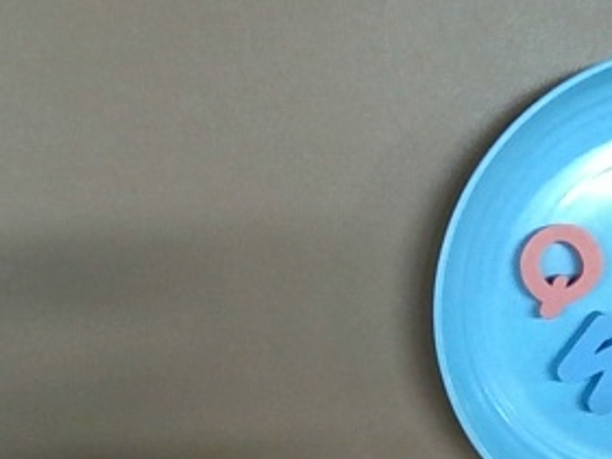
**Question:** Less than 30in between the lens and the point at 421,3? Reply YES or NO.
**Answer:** YES

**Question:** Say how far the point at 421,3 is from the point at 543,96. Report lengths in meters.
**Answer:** 0.062

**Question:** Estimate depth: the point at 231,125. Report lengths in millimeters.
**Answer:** 341

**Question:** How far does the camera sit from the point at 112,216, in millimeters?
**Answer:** 345

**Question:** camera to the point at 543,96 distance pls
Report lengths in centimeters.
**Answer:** 31.2

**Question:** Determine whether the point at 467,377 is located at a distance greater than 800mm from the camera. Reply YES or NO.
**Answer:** NO

